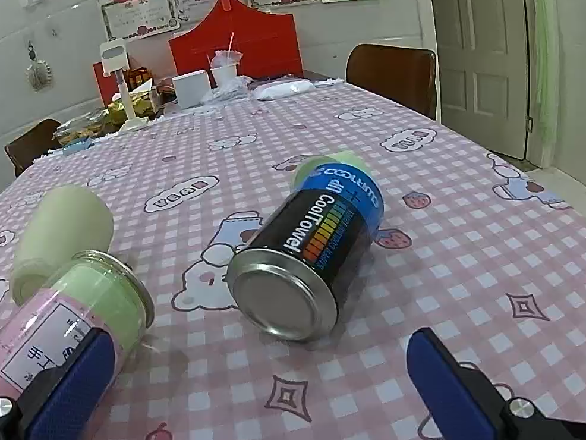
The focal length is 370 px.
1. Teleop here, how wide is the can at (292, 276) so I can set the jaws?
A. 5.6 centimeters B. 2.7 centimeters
A
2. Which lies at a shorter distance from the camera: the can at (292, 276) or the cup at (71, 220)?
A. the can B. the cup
A
